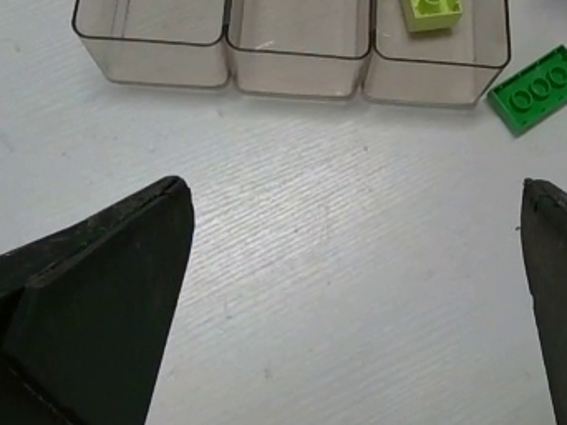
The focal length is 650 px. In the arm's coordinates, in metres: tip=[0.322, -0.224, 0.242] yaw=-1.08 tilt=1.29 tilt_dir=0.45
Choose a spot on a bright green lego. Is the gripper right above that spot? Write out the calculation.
Bright green lego: pixel (431, 5)
Where the gripper would land: (299, 312)
Gap right in the picture ~ 0.072 m
Gap up in the picture ~ 0.185 m
Picture right, in the arm's axes = (cos(yaw), sin(yaw)) = (cos(-1.08), sin(-1.08)) = (0.471, -0.882)
Picture up, in the arm's axes = (-sin(yaw), cos(yaw)) = (0.882, 0.471)
Move = gap right * picture right + gap up * picture up = 0.072 * (0.471, -0.882) + 0.185 * (0.882, 0.471) = (0.197, 0.024) m
Goal = tip + move = (0.322, -0.224) + (0.197, 0.024) = (0.519, -0.200) m
Length of the move = sqrt(0.197**2 + 0.024**2) = 0.198 m
Lined up (within 0.02 m)? 0.198 >= 0.02, so no
